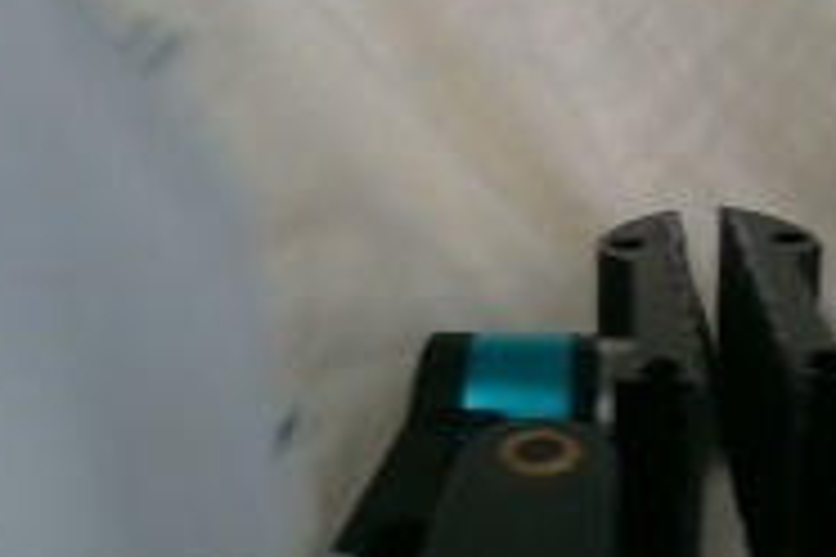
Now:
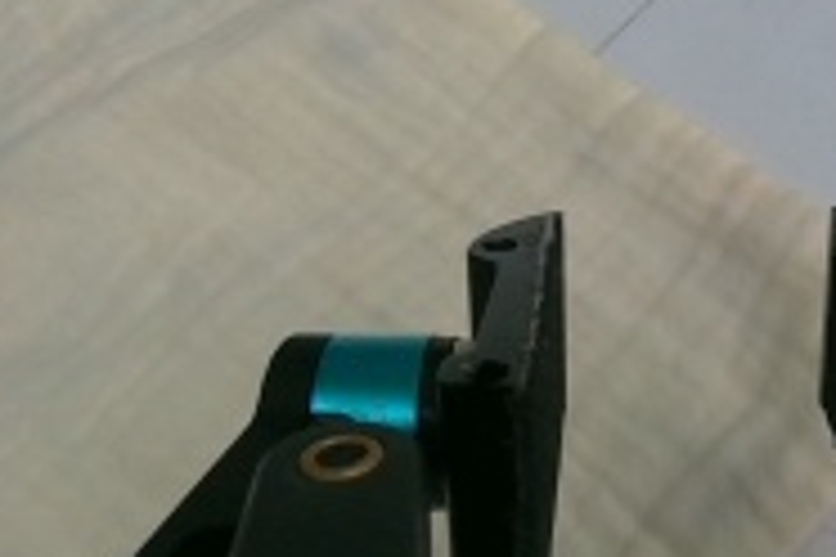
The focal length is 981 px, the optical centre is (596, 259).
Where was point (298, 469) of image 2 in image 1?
on the gripper
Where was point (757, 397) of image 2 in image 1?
out of view
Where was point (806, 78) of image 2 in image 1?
out of view
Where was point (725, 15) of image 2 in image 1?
out of view
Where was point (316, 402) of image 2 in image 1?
on the gripper
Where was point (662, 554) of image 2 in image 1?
out of view
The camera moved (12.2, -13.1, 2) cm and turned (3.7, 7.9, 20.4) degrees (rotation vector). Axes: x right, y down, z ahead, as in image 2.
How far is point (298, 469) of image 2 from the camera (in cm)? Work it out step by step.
Match in image 1: it moves with the camera, so can't triangulate
Depth by eye ≈ 6.8 cm
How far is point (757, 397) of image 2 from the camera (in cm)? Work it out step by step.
Match in image 1: out of view, so can't triangulate
Depth by eye ≈ 15.4 cm
